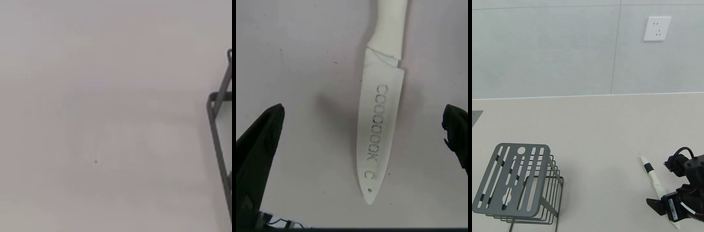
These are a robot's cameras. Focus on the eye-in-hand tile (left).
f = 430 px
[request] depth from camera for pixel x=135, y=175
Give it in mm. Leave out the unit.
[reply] 359
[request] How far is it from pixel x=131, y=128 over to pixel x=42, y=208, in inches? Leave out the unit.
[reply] 4.3
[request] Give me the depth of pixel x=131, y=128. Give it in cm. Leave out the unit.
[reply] 39.2
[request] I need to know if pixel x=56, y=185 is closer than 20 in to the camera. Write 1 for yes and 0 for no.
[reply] 1
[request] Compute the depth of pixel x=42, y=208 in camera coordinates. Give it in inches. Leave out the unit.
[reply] 13.2
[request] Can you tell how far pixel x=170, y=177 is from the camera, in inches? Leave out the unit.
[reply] 14.2
